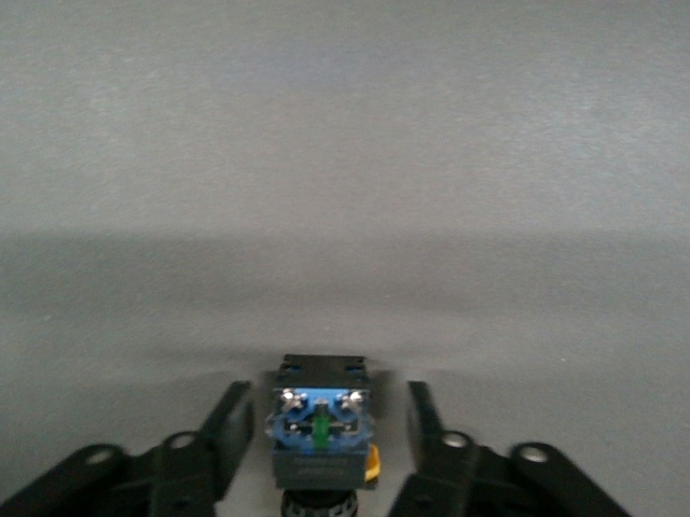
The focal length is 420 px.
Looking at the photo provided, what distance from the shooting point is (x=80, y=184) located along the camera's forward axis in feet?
0.506

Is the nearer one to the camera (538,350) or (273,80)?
(273,80)

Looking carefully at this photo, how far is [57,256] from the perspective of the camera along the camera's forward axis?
158 millimetres

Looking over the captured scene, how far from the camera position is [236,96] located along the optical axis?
151mm

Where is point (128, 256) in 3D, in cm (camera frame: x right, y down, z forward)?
(-8.4, -0.1, 16.0)

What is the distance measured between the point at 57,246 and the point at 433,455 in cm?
15.3

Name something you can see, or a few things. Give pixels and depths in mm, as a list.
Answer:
- yellow cap [373,463]: 159 mm

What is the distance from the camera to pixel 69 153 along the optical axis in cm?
15.2

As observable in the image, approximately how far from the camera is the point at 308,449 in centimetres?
14.6

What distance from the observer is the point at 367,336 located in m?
0.169

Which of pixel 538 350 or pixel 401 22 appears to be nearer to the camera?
pixel 401 22

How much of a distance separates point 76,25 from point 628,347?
0.806 feet

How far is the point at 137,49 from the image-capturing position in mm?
147

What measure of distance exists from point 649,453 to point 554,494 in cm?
13.2

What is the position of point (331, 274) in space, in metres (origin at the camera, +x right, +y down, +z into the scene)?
(-0.006, 0.006, 0.164)

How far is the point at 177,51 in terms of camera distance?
0.147 meters

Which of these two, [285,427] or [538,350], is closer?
[285,427]
